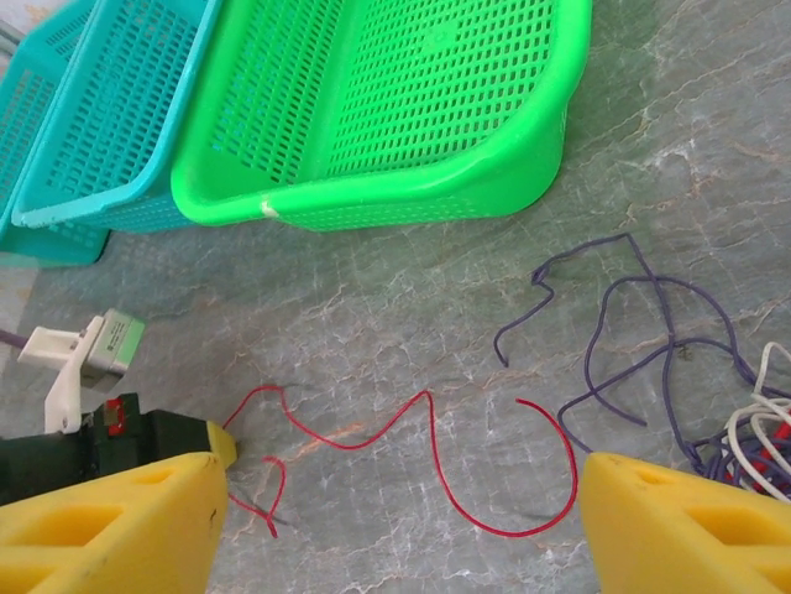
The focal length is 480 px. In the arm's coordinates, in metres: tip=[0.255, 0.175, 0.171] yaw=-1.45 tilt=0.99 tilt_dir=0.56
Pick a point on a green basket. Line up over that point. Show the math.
Green basket: pixel (344, 114)
Going straight down, the gripper lands at: (597, 488)
Offset right in the image ≈ -0.148 m
Offset up in the image ≈ 0.282 m
Image right, in the arm's axes = (cos(yaw), sin(yaw)) = (cos(-1.45), sin(-1.45)) = (0.121, -0.993)
Image up, in the arm's axes = (-sin(yaw), cos(yaw)) = (0.993, 0.121)
Move = offset right * image right + offset up * image up = -0.148 * (0.121, -0.993) + 0.282 * (0.993, 0.121) = (0.262, 0.181) m
Goal = tip + move = (0.255, 0.175) + (0.262, 0.181) = (0.517, 0.356) m
Length of the move = sqrt(0.262^2 + 0.181^2) = 0.318 m
Lined up already (within 0.02 m)? 0.318 >= 0.02, so no
